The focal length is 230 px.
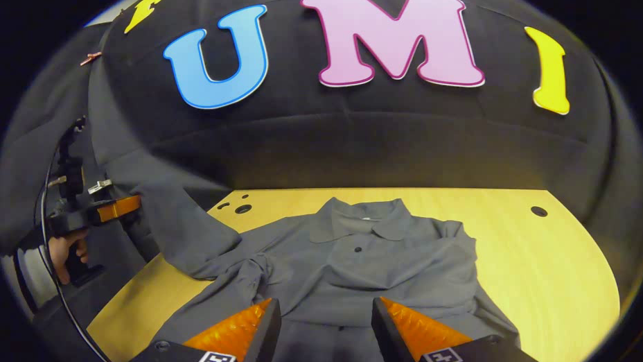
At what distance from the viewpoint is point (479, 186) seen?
531mm

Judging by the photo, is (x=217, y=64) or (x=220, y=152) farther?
(x=220, y=152)

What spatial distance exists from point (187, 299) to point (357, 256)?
339 millimetres

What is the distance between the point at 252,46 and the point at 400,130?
1.380 feet

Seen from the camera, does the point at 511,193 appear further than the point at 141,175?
No

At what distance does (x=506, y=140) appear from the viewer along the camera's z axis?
416 millimetres

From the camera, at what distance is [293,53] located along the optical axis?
16.76 inches

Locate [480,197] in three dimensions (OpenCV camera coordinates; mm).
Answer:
(432, 37, 492)

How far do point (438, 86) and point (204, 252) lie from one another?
0.634 m

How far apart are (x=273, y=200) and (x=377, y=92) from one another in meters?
0.460

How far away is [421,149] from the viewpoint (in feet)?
1.684

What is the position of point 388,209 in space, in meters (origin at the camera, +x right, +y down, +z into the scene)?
(0.158, 0.074, 0.502)

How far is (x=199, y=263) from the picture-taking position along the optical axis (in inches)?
14.56

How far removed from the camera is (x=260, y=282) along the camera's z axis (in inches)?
12.37

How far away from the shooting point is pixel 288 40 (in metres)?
0.406

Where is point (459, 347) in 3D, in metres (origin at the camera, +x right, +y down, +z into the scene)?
(0.058, 0.074, 0.053)

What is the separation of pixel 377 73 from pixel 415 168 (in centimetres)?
29.1

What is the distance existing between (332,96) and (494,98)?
384 millimetres

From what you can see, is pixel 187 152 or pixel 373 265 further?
pixel 187 152

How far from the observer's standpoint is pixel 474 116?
0.410 m

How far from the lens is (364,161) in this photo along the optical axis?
58.2 cm

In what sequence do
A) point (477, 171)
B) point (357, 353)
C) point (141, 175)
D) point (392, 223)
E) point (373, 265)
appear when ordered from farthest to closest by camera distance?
point (141, 175)
point (477, 171)
point (392, 223)
point (373, 265)
point (357, 353)

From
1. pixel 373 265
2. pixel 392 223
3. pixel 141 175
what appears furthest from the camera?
pixel 141 175
